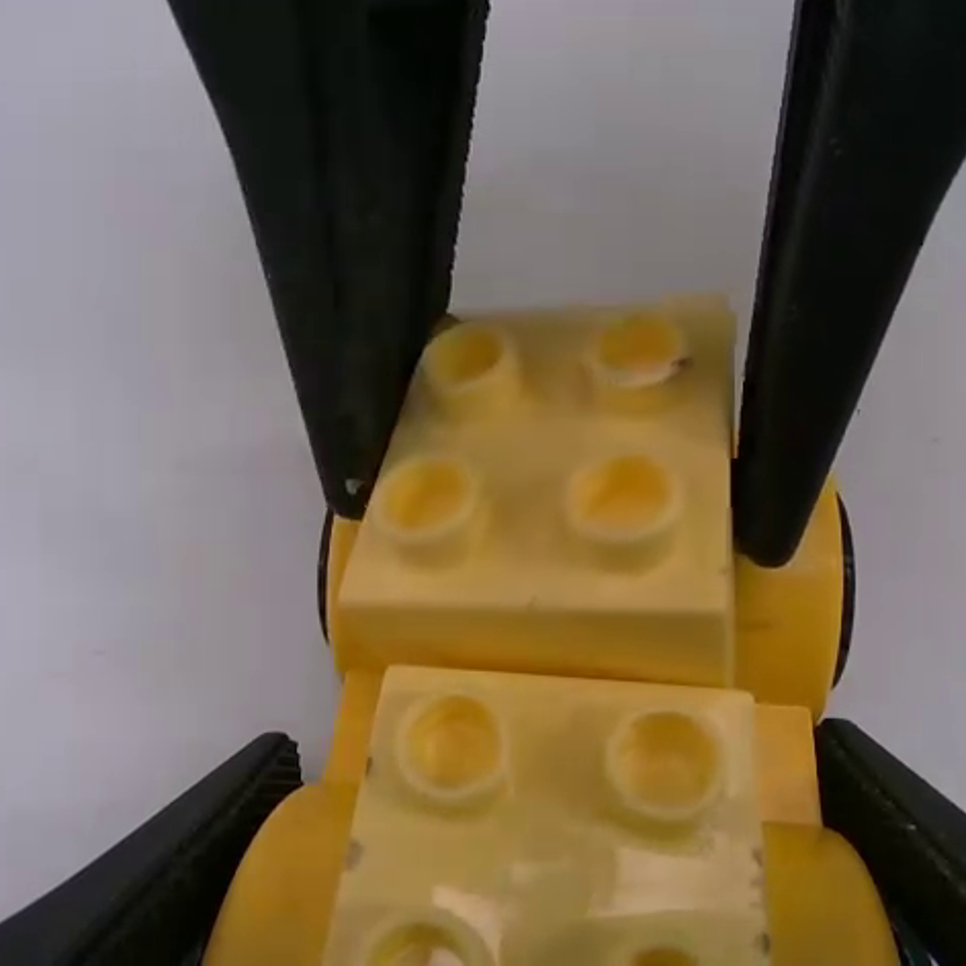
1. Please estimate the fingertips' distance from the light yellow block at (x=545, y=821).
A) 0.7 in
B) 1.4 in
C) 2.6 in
B
